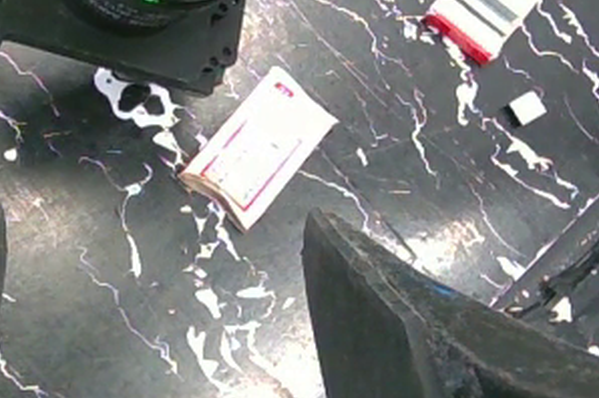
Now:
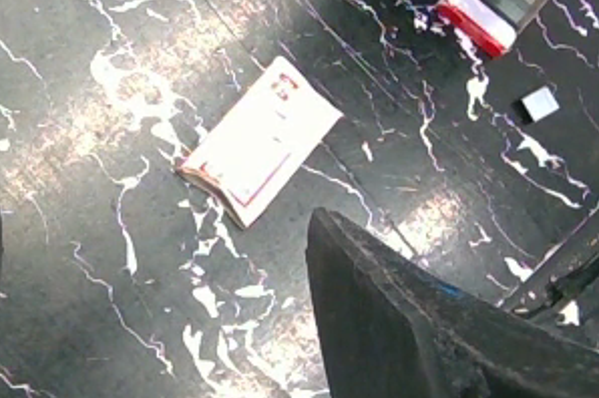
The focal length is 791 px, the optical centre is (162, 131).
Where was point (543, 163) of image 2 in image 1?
[532, 165]
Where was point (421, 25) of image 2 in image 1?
[411, 34]
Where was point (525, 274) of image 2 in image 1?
[518, 273]
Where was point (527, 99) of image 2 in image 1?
[515, 104]
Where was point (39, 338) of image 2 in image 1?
[47, 341]
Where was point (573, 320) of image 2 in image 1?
[566, 317]
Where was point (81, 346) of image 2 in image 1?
[88, 348]
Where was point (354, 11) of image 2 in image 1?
[346, 22]
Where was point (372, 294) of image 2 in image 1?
on the gripper
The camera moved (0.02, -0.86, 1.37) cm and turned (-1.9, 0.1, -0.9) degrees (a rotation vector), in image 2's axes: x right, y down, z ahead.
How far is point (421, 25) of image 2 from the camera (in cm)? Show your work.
In image 1: (411, 34)
Lens distortion: small
Without the rotation = (411, 34) rotated by (1.9, -0.1, 0.9) degrees = (412, 11)
Disparity in y = 11 - 25 = -14 px
Pixels from centre = 11 - 131 = -120 px
Depth = (focal length * move down - pixels from centre * move ahead) / disparity = (791 * (-0.86) - (-120) * 1.37) / (-14) = (-680.26 - (-164.4)) / (-14) = -515.86 / (-14) = 36.8 cm
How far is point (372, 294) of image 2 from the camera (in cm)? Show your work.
In image 1: it moves with the camera, so can't triangulate
Depth by eye: about 10.4 cm
